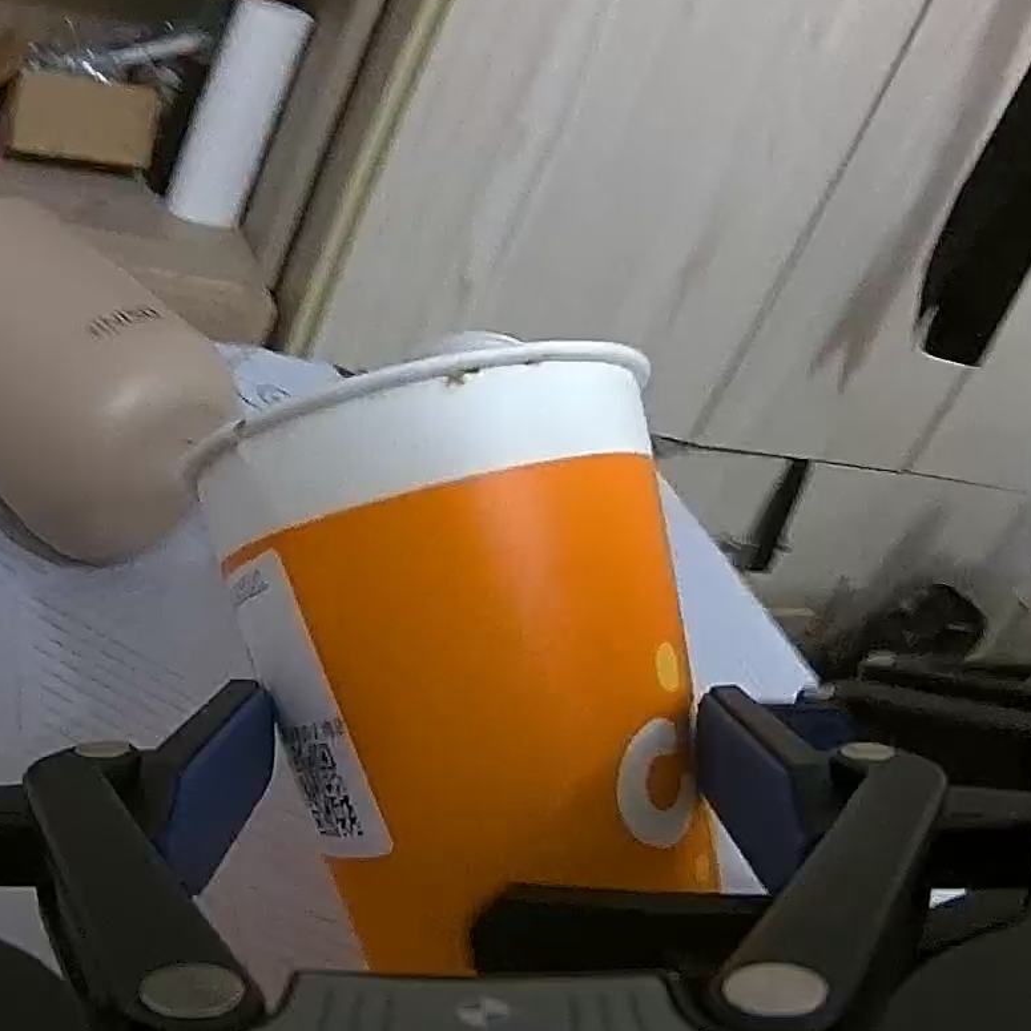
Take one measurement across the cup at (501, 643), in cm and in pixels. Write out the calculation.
Physical size: about 5.9 cm
Edges: (279, 716), (678, 586)
Size in the image = sqrt((678 - 279)^2 + (716 - 586)^2) = 420 px
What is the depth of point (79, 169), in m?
0.721
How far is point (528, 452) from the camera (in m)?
0.126
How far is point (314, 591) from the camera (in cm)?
12.8
